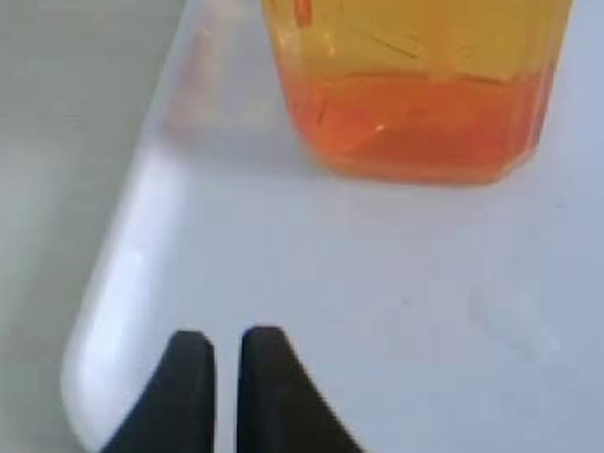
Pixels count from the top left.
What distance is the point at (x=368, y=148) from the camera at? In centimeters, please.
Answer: 25.9 centimeters.
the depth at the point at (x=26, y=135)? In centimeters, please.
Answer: 29.9 centimeters.
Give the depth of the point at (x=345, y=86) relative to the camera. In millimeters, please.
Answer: 232 millimeters.
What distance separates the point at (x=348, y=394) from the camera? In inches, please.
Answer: 9.5 inches.
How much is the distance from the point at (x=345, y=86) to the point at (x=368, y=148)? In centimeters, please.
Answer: 3.2 centimeters.
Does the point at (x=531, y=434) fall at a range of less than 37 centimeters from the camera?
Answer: Yes.
